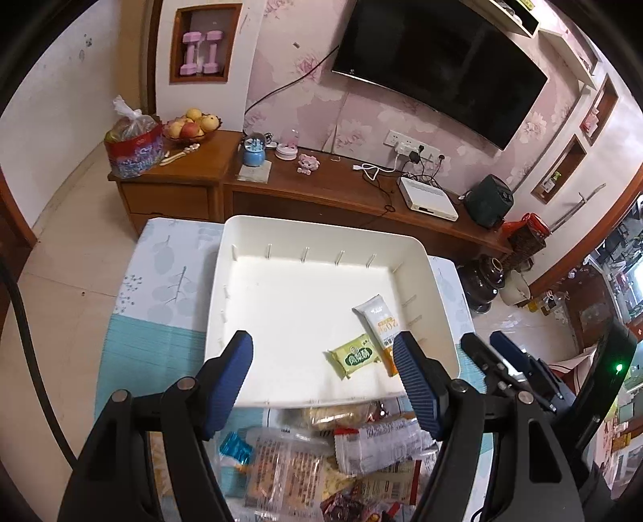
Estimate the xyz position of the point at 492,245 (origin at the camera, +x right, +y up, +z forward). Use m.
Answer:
(1.075, 0.169, 1.266)

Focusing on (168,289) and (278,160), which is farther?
(278,160)

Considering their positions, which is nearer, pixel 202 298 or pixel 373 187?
pixel 202 298

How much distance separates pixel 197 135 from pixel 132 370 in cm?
87.5

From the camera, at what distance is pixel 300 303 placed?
0.378m

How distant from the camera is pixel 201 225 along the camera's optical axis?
41.0 cm

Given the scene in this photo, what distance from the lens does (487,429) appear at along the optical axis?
0.204 feet

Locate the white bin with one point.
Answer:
(257, 289)

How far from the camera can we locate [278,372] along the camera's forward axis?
0.311m

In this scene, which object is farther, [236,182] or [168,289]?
[236,182]

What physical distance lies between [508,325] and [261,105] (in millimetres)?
2173

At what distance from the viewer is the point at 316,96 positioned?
3.129ft

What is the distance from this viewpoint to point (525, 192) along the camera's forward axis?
1266mm

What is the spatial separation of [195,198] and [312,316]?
28.51 inches

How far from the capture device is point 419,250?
0.394m

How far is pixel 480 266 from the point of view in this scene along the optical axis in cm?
125.2

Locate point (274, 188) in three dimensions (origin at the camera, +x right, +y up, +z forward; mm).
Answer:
(-186, 342, 956)

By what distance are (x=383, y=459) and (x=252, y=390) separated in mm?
184
